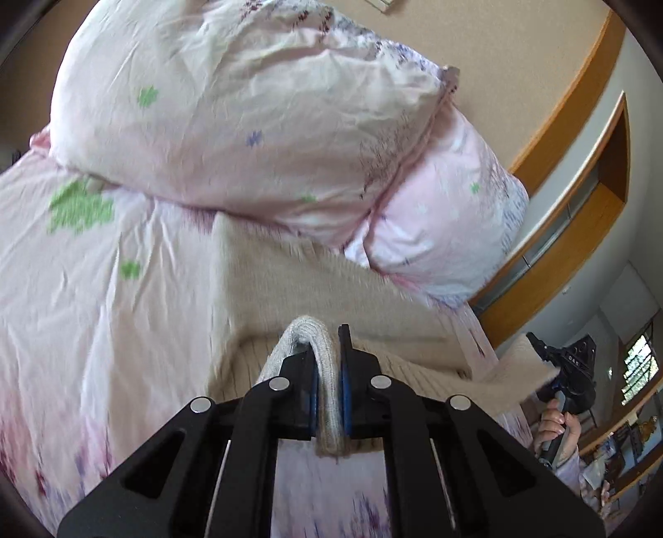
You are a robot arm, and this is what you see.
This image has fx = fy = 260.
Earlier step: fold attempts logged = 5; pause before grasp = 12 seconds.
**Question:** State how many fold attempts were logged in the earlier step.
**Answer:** The earlier step logged 5 fold attempts.

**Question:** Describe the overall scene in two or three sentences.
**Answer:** A black gripper is pinching part of a beige knit garment that lies on a bed with pale, flower-patterned bedding. Pillows rest at the far side of the bed. On the right, a hand holds another black device, with wood-trimmed openings and a cluttered area beyond it.

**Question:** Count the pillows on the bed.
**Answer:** Two

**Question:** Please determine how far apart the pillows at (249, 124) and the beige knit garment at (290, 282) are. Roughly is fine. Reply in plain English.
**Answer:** The distance is about 0.19 m.

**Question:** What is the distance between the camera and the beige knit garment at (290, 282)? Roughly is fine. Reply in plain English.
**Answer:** I'd estimate 0.31 m.

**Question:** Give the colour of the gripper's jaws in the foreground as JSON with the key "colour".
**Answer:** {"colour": "black"}

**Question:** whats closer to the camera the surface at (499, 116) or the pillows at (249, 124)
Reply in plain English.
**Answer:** The pillows at (249, 124) is closer.

